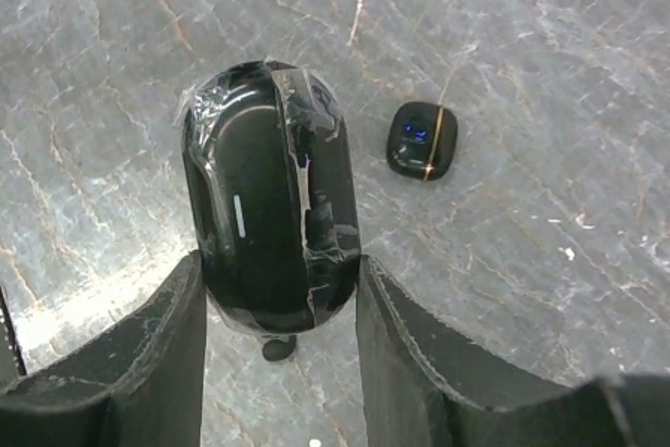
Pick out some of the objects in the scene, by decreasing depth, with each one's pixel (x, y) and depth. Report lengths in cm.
1. small black plastic device: [422, 141]; 38.3 cm
2. small black round object: [274, 350]; 35.8 cm

